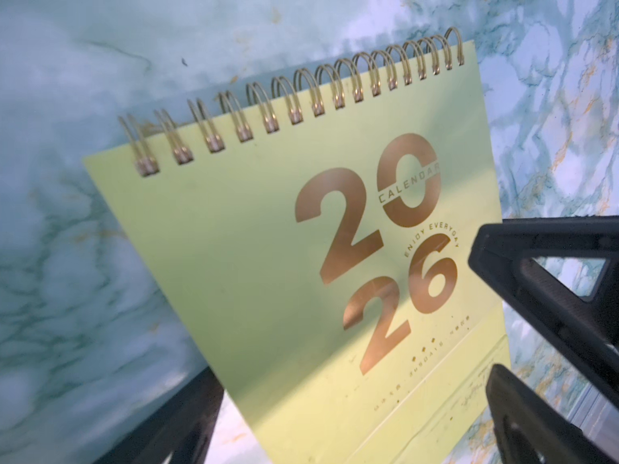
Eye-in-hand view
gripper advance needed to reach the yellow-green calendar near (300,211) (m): 0.024
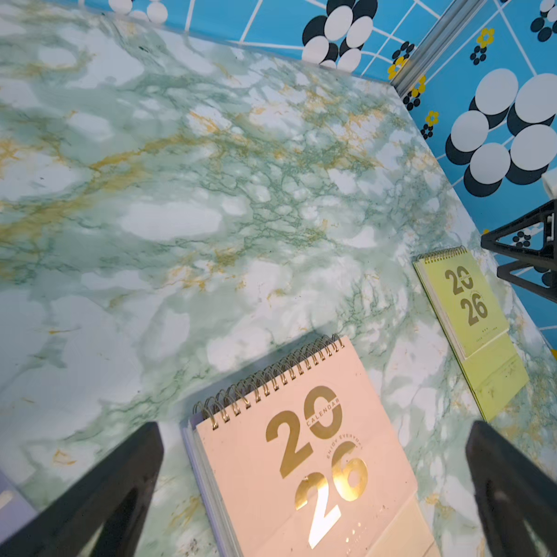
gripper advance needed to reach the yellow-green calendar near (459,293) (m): 0.332
